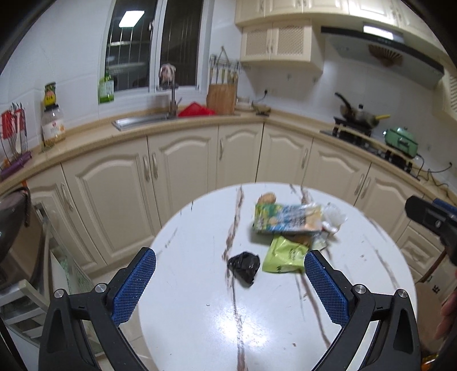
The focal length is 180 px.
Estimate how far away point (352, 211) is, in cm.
42.7
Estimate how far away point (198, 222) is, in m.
0.361
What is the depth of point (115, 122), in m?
0.966
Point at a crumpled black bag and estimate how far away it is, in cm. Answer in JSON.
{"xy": [244, 267], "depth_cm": 24.8}
